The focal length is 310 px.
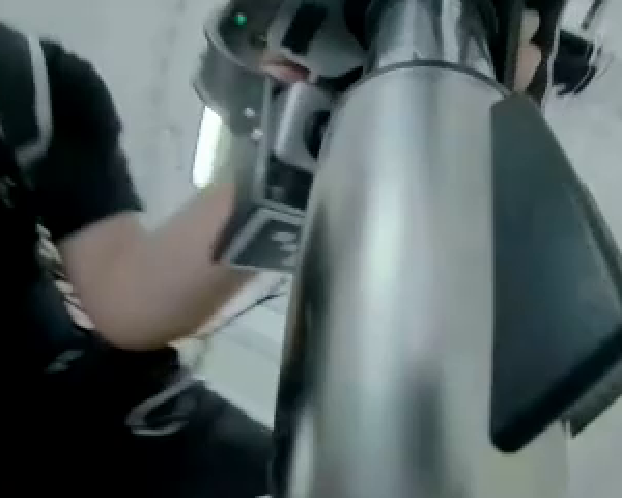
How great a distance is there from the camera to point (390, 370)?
0.063 m

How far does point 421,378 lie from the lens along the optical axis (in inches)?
2.33

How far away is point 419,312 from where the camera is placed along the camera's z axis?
0.065 meters

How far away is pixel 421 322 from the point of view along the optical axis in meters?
0.064

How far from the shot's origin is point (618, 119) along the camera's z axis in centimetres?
60.9

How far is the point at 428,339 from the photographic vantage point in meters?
0.062

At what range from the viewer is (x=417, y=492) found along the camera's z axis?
5.1 centimetres

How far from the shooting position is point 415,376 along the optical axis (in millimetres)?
60

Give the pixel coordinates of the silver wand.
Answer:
[392,343]
